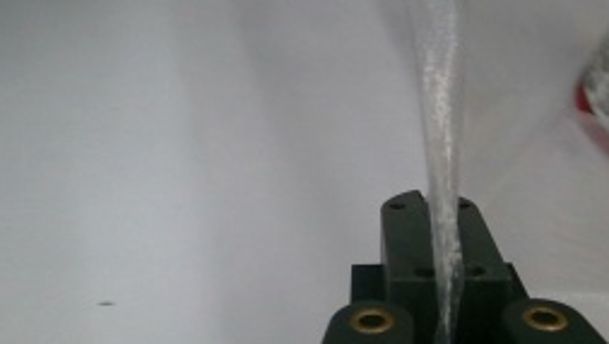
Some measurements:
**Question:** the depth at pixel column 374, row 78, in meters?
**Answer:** 0.197 meters from the camera.

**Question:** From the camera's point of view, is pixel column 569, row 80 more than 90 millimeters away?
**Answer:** Yes

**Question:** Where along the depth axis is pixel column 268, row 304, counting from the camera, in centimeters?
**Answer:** Somewhere near 15.4 centimeters.

